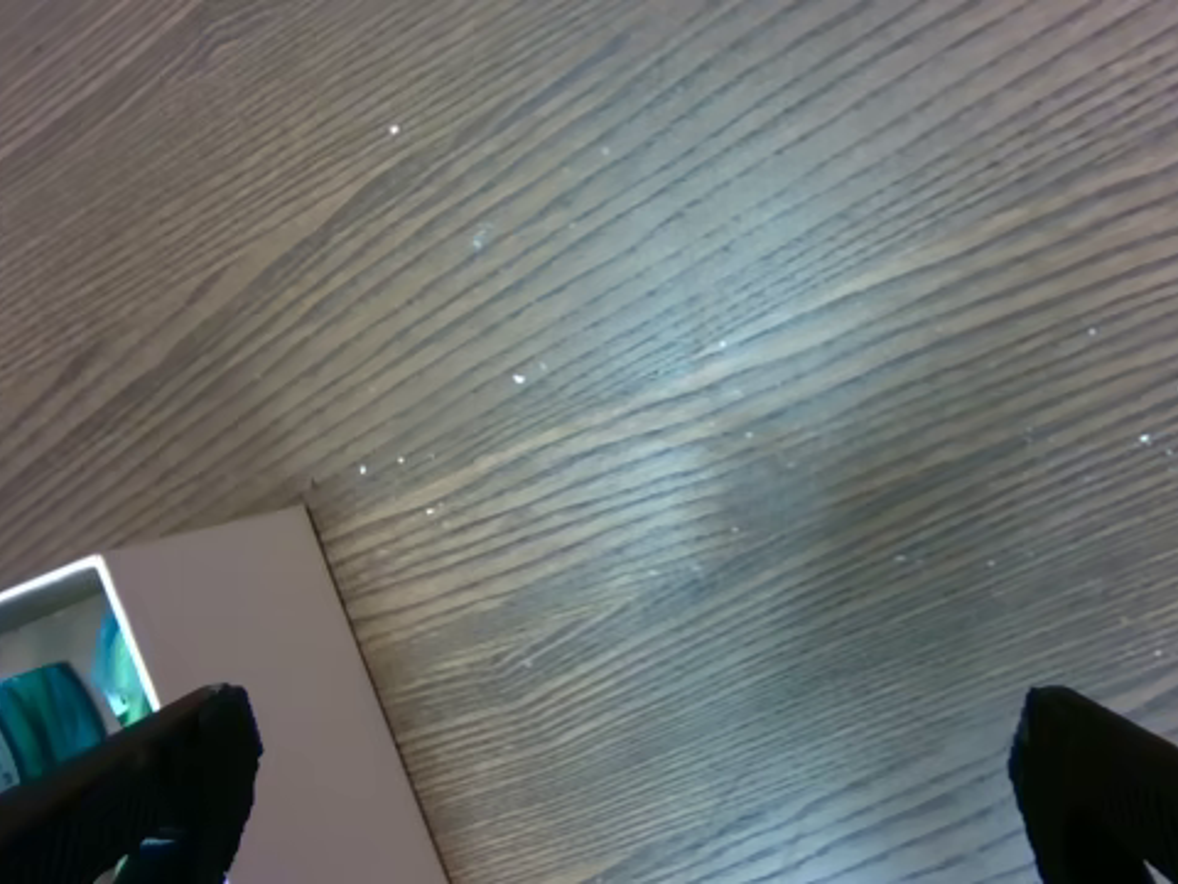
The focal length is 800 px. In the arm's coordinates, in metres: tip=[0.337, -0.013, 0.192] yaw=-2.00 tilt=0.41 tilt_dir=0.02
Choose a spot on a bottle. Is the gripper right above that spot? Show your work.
Bottle: at (23, 725)
Going straight down, the gripper lands at: (728, 498)
Error right in the picture ≈ -0.288 m
Error up in the picture ≈ -0.100 m
Picture right, in the arm's axes = (cos(yaw), sin(yaw)) = (cos(-2.00), sin(-2.00)) = (-0.416, -0.909)
Picture up, in the arm's axes = (-sin(yaw), cos(yaw)) = (0.909, -0.416)
Move = error right × picture right + error up × picture up = -0.288 × (-0.416, -0.909) + (-0.100) × (0.909, -0.416) = (0.029, 0.303) m
Target = tip + move = (0.337, -0.013) + (0.029, 0.303) = (0.366, 0.290) m
Distance to move = √(0.029² + 0.303²) = 0.304 m
Lined up (within 0.02 m)? 0.304 ≥ 0.02, so no
